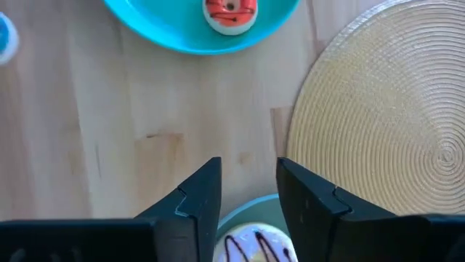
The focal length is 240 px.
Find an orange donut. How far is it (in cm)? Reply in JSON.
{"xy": [229, 14], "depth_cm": 20.6}
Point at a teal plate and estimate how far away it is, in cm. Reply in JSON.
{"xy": [168, 21], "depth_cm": 21.8}
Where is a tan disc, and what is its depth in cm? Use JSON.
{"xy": [376, 135], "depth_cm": 25.1}
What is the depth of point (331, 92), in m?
0.243
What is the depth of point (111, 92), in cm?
21.4
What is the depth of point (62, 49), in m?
0.207
